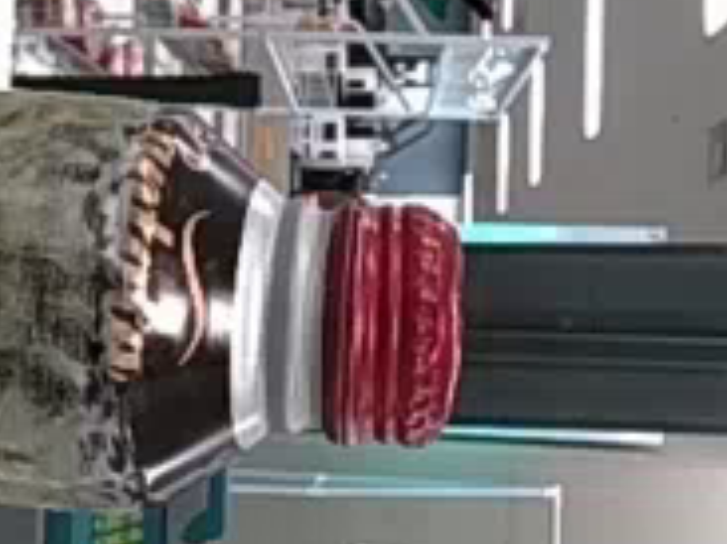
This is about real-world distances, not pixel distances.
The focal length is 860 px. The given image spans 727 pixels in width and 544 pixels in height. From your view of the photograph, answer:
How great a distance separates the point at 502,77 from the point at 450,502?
3.561 feet

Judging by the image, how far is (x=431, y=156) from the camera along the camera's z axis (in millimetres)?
7773

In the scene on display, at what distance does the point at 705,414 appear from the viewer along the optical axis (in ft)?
5.351

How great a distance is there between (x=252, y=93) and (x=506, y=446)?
113.5 cm

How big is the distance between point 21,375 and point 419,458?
223.6cm

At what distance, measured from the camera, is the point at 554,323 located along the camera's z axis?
1544 millimetres

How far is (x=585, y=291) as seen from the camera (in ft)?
5.221

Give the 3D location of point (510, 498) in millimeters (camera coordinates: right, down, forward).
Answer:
(372, 588, 2285)

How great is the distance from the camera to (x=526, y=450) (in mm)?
2285

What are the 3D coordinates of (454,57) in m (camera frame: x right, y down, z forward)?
(0.184, -0.448, 1.844)

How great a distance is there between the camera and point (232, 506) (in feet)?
7.608

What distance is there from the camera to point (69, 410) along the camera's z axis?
0.113 m

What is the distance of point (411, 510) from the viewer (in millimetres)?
2289

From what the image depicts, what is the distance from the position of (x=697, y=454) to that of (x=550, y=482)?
0.388m

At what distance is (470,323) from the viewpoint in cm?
154.3

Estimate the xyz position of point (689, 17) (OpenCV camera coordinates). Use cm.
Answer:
(166.1, -131.3, 469.0)
